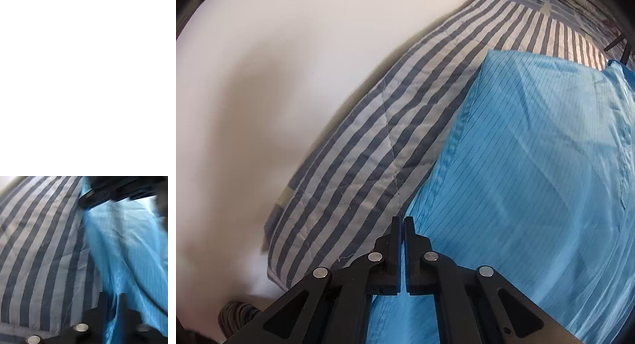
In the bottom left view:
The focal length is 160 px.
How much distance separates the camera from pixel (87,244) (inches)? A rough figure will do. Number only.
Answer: 8
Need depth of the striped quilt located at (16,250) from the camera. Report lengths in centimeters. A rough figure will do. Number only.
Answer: 18
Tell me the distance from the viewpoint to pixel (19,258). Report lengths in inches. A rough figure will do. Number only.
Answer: 7
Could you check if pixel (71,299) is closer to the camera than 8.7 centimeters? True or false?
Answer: False
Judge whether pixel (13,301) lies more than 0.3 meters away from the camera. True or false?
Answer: False
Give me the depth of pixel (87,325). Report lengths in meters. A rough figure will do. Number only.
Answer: 0.09
